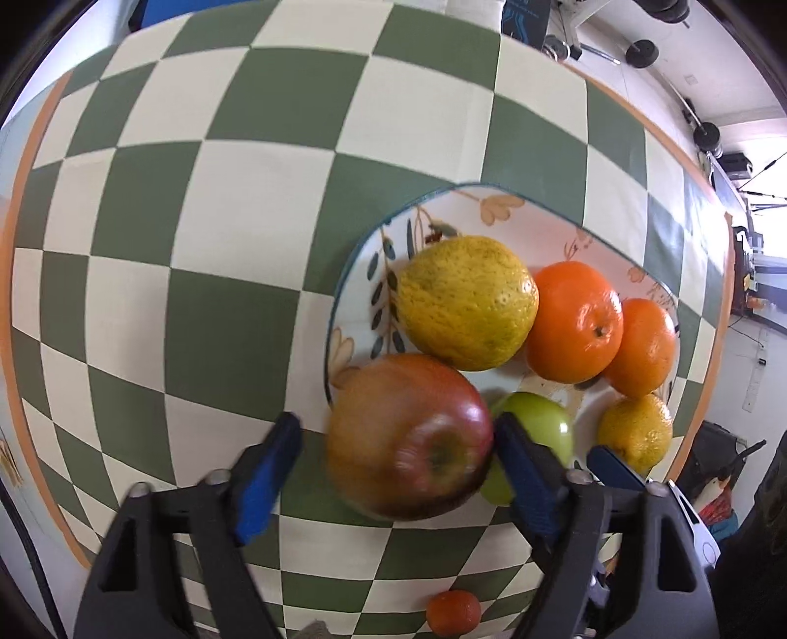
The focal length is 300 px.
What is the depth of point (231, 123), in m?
0.118
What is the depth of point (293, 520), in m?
0.169
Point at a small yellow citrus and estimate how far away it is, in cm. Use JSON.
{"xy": [634, 430], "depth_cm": 13.8}
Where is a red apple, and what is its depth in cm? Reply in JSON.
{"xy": [410, 437], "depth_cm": 8.3}
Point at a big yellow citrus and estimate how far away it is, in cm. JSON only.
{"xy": [465, 302], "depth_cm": 9.6}
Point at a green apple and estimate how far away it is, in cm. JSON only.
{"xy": [546, 427], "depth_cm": 12.6}
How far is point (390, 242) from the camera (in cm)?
12.3
